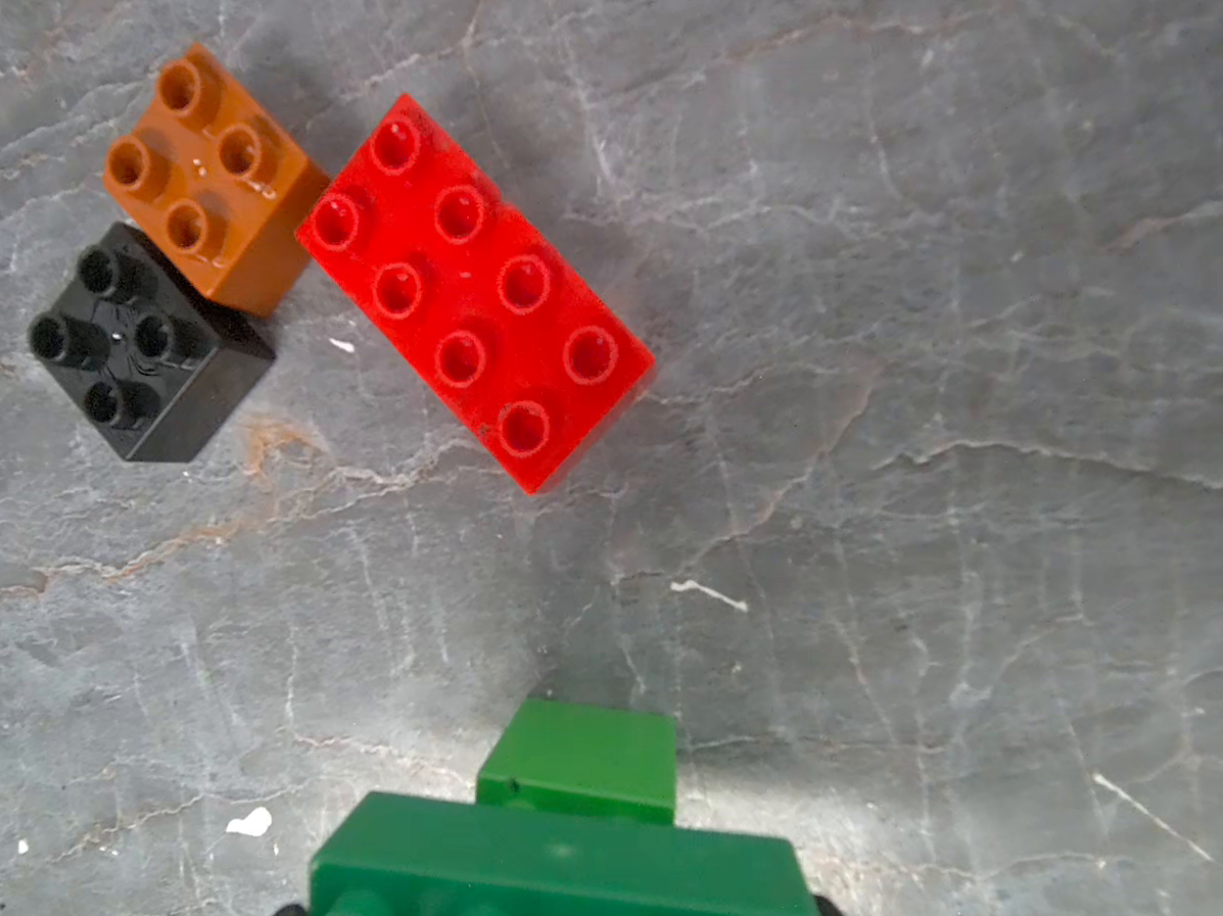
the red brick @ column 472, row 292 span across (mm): 32
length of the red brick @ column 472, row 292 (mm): 64
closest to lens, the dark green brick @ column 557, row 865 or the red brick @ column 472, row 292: dark green brick
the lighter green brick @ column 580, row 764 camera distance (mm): 122
